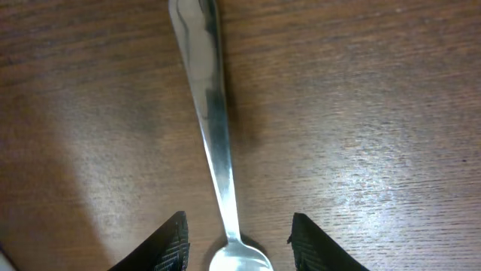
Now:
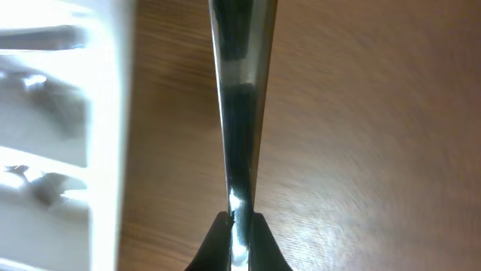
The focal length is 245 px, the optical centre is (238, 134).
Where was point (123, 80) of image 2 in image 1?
out of view
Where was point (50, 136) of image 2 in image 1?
out of view
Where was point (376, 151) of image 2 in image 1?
[304, 79]
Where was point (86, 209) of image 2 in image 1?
out of view
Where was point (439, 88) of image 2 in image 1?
out of view
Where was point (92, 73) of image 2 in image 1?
out of view
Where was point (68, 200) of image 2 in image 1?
out of view
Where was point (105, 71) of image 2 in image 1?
out of view
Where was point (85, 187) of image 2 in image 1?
out of view
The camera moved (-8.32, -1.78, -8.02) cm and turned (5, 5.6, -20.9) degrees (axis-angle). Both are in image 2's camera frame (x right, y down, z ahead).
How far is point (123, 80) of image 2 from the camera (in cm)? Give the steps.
Same point in image 1: out of view, so can't triangulate
Estimated depth ≈ 18.9 cm
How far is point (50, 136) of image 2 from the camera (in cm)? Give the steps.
Same point in image 1: out of view, so can't triangulate
Estimated depth ≈ 20.8 cm
